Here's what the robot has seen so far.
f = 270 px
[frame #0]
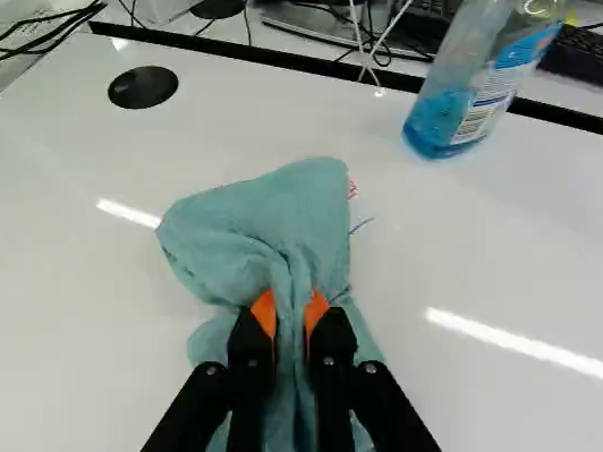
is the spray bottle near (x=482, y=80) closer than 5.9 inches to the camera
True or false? False
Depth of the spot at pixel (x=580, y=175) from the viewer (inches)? 12.1 inches
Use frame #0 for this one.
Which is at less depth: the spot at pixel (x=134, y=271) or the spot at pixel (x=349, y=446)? The spot at pixel (x=349, y=446)
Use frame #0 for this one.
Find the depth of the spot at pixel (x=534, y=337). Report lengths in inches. 8.3 inches
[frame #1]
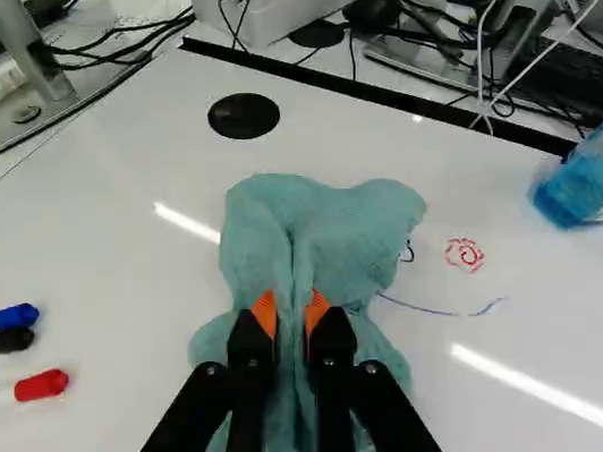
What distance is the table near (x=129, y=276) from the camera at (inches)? 8.8 inches
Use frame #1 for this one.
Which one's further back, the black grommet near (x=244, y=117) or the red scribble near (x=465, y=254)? The black grommet
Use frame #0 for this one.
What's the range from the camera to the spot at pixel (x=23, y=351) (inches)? 7.2 inches
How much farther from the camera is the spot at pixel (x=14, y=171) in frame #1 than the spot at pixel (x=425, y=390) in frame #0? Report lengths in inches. 3.9 inches
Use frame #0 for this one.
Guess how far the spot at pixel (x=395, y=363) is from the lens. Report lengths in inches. 7.7 inches
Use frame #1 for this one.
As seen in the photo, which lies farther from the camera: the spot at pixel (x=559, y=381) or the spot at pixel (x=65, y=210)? The spot at pixel (x=65, y=210)
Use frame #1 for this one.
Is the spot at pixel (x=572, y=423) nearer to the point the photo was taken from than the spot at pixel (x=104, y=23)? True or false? True
